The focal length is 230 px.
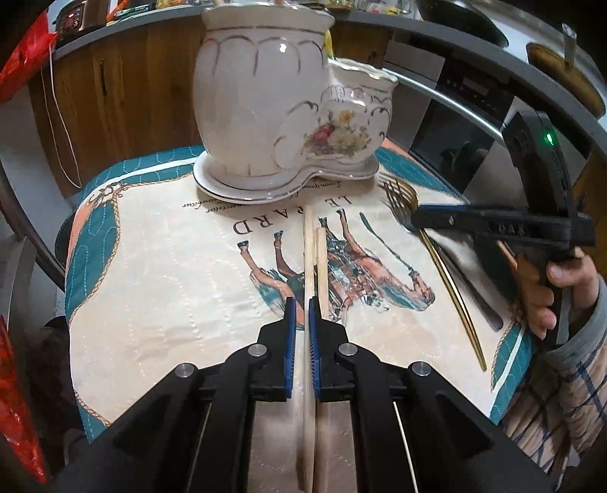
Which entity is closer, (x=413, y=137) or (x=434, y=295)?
(x=434, y=295)

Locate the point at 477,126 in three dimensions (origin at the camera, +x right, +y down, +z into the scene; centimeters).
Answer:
(38.6, -26.7, 34.7)

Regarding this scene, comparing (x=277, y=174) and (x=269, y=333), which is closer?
(x=269, y=333)

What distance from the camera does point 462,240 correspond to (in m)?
0.206

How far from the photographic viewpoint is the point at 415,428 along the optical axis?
4.7 cm

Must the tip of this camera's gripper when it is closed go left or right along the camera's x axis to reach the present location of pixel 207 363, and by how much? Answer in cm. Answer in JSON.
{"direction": "left", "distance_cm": 4.8}

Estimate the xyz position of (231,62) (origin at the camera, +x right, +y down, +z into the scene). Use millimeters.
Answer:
(-37, -99, 91)

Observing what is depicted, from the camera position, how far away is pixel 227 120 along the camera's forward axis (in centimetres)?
11.9

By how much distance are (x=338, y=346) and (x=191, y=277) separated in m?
0.100

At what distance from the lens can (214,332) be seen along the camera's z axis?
0.380ft

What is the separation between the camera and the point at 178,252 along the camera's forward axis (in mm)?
143

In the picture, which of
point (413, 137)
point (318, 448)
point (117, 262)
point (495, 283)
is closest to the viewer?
point (318, 448)

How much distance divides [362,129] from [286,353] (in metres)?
0.166

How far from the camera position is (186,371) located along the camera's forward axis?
6.4 centimetres

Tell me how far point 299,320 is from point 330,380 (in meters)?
0.060

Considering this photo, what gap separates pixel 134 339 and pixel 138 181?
0.148 m

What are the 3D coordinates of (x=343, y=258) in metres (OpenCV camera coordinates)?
(0.031, 0.007, 0.165)

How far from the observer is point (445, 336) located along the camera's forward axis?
13.4 centimetres

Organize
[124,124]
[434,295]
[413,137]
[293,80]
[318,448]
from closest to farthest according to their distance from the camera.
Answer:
[318,448]
[293,80]
[434,295]
[413,137]
[124,124]

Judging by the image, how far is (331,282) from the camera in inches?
5.88

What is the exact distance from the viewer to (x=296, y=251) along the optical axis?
0.162 m

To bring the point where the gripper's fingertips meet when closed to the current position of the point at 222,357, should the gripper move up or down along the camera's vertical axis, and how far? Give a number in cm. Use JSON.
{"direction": "down", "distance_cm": 2.2}

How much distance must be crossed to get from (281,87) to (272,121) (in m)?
0.022

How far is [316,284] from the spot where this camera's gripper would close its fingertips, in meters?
0.023

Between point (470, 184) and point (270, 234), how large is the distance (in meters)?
0.510

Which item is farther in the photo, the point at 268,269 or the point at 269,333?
the point at 268,269

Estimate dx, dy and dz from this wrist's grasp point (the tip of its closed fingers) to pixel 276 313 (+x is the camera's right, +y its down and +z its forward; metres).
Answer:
(-0.014, 0.002, 0.001)
